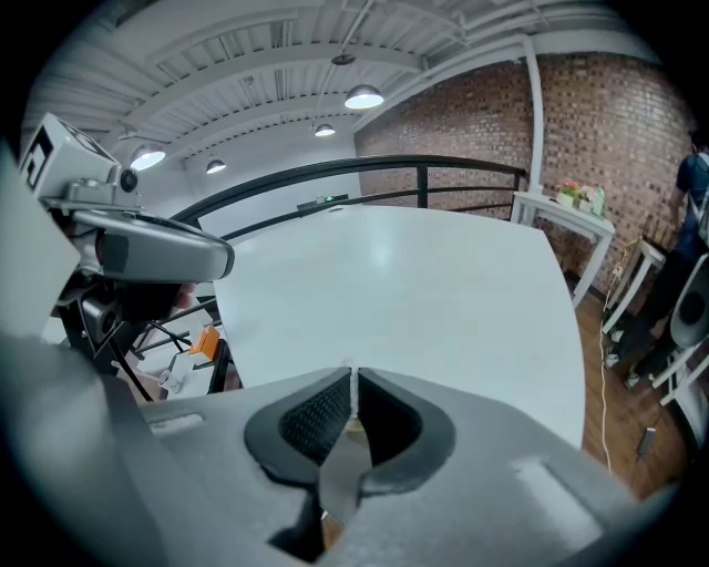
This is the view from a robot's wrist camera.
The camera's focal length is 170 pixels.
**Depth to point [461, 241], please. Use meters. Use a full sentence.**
From the lens, point [461, 241] is about 0.278 m away.

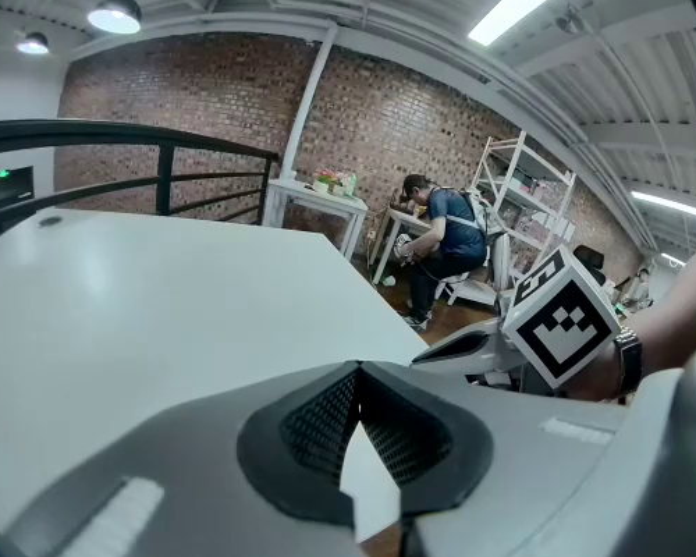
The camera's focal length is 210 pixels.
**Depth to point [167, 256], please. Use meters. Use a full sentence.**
From the lens, point [167, 256] is about 0.298 m away.

